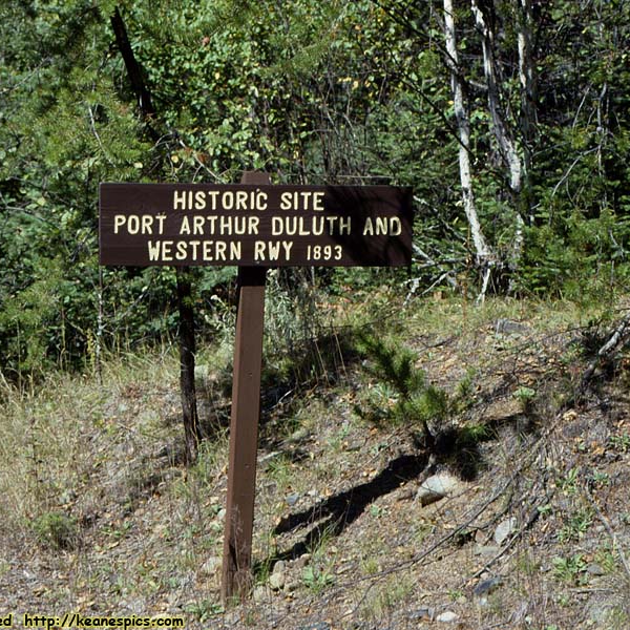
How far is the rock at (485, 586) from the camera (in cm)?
446.1
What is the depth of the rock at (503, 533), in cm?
478.5
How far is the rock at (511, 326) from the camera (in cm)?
683.6
